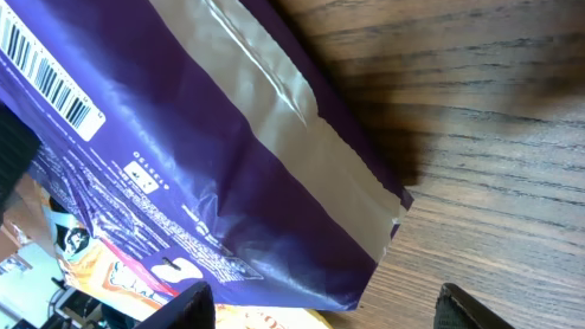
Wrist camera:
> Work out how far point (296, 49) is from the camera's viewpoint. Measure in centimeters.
It's roughly 10.4 cm from the lens.
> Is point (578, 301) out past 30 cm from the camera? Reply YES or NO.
NO.
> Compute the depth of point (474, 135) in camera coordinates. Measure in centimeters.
Maybe 10.2 cm.
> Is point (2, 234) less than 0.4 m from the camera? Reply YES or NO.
NO.
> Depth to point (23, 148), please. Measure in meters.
Maybe 0.128 m.
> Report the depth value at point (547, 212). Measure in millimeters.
104 mm, roughly.
